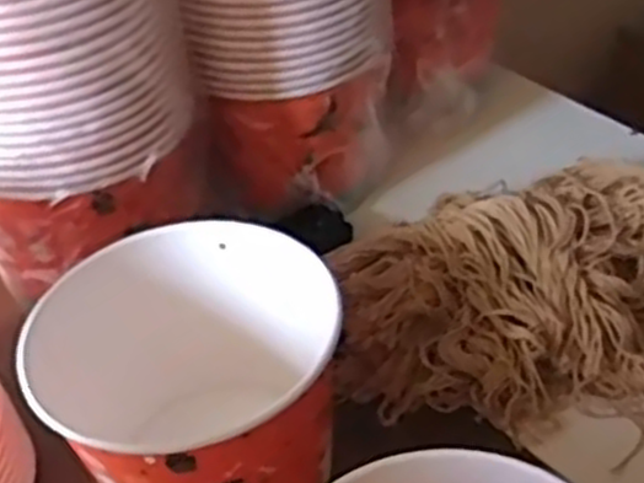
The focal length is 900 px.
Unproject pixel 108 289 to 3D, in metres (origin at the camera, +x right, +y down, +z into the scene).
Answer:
(-0.119, 0.029, 0.529)

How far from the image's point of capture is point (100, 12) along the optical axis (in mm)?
533

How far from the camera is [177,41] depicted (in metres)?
0.617

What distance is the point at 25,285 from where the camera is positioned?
0.654 metres

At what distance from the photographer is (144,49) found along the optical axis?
0.571m

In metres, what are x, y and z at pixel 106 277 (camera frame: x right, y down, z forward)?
(-0.120, 0.022, 0.527)

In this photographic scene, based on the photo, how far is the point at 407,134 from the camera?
0.819 meters

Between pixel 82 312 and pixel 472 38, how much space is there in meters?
0.459

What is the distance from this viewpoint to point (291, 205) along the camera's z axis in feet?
2.449

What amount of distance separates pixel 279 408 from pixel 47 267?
262mm

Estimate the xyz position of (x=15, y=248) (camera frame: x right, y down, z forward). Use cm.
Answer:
(-20.3, 0.7, 63.3)

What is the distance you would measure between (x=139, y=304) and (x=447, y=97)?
37.5 cm

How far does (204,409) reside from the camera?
570mm

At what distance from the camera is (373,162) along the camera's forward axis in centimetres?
77.3

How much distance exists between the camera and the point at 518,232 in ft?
2.078

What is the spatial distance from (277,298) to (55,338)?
12.8cm

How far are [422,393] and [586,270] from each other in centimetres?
14.3

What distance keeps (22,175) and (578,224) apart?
370 millimetres
